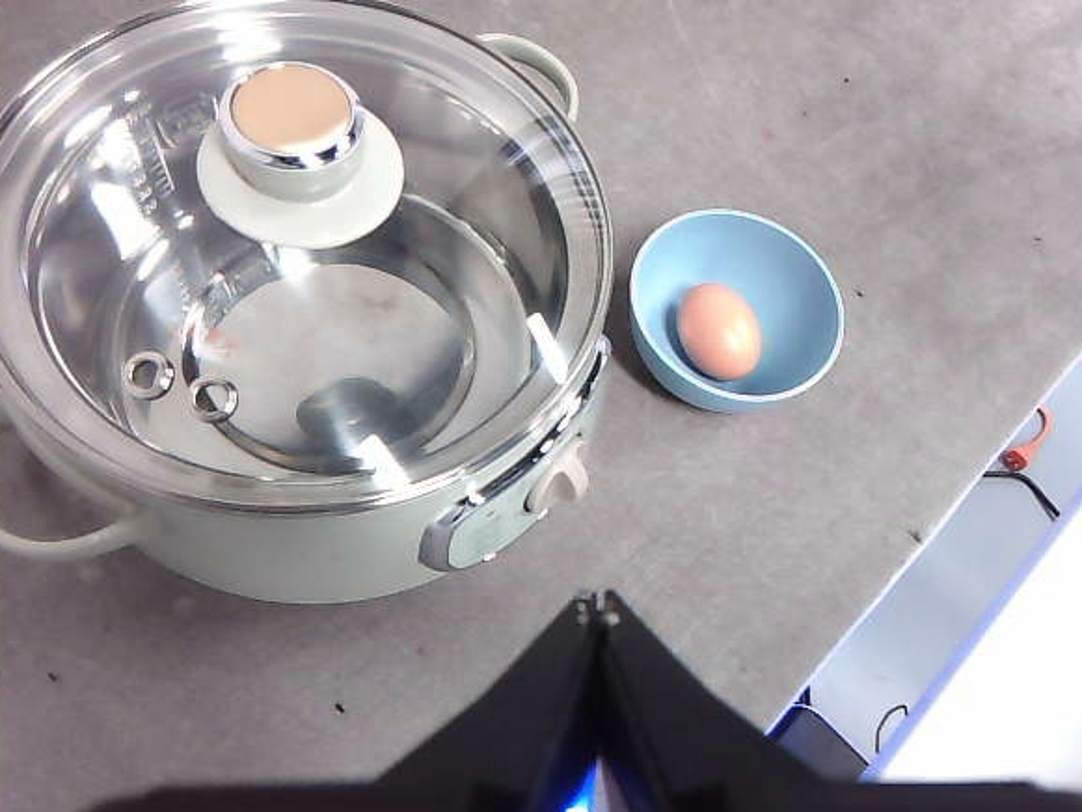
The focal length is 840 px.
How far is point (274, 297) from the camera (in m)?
0.435
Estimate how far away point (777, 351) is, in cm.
47.4
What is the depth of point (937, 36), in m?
0.657
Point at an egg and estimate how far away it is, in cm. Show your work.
Position in the image: (717, 326)
Edges: (678, 332), (760, 332)
Apparent span = 760 - 678 = 82 px
Physical span ≈ 4.6 cm
Distance = focal length · physical span / apparent span = 840 · 4.6 / 82 = 47.1 cm
